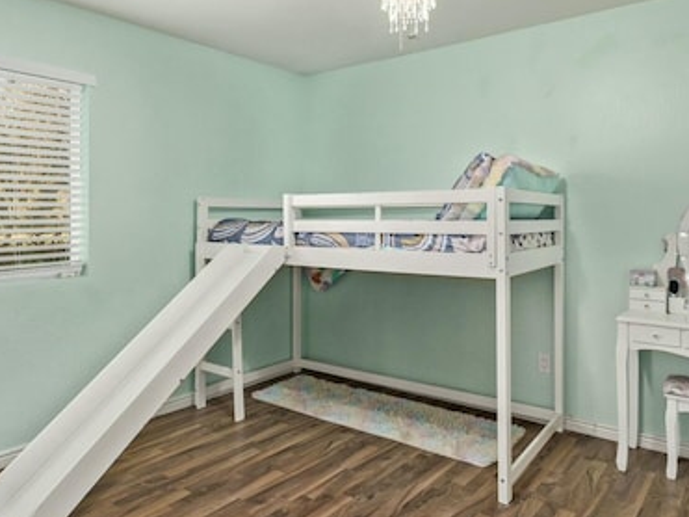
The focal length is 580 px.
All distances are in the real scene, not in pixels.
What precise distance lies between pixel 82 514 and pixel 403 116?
3057 mm

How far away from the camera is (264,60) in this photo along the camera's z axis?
4.11 m

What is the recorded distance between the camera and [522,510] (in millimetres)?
2632

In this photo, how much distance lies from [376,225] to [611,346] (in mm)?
1529

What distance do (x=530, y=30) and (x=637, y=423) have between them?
2.28 m

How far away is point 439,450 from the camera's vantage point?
3207 millimetres

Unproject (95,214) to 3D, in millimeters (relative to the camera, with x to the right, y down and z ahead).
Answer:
(-1395, -245, 3117)

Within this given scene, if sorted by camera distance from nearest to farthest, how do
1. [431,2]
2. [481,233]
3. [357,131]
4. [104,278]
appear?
[431,2], [481,233], [104,278], [357,131]

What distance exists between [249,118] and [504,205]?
2203 mm

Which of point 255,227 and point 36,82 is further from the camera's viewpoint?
point 255,227

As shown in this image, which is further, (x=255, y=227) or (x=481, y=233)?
(x=255, y=227)

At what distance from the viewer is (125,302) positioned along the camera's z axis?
10.9 ft

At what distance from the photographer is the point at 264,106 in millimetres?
4220

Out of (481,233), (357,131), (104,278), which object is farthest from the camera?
(357,131)

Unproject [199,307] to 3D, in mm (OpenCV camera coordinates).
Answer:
(-803, 266, 3160)

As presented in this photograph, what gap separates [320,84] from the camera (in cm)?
450

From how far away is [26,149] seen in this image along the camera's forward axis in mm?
2809

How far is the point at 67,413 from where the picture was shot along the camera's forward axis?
2.57 metres

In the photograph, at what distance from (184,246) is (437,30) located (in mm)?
2062

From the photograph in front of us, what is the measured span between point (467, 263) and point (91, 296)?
6.58ft

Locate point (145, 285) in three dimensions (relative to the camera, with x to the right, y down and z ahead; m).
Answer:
(-1.20, 0.16, 3.42)

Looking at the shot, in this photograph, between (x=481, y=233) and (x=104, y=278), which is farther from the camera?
(x=104, y=278)

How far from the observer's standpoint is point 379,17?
324cm
